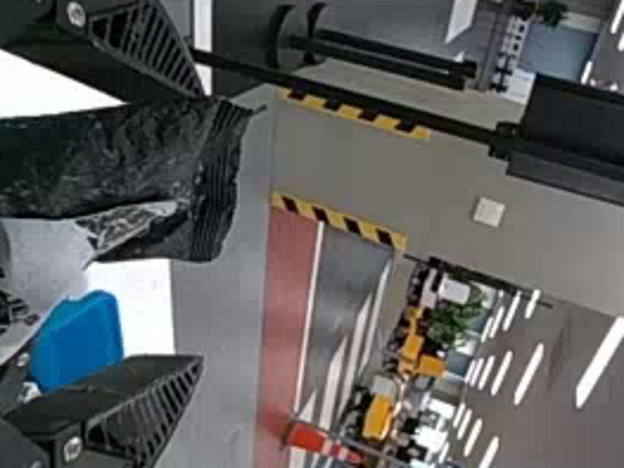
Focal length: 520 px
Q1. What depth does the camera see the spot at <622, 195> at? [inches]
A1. around 58.6 in

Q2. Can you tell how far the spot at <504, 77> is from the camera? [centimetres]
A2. around 1100.8 cm

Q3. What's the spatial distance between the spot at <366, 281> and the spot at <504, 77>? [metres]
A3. around 7.197 m

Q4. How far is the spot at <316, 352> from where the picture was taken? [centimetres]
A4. around 512.9 cm

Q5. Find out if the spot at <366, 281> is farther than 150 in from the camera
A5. yep

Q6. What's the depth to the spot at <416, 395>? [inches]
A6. around 397.7 in

